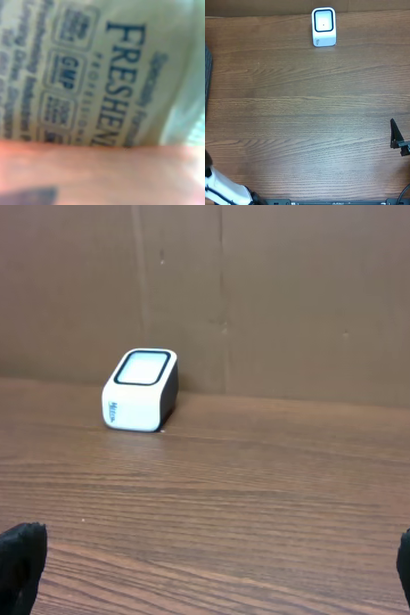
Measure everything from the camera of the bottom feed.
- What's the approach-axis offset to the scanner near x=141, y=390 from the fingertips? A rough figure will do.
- About 0.41 metres
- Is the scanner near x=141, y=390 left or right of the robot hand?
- Left
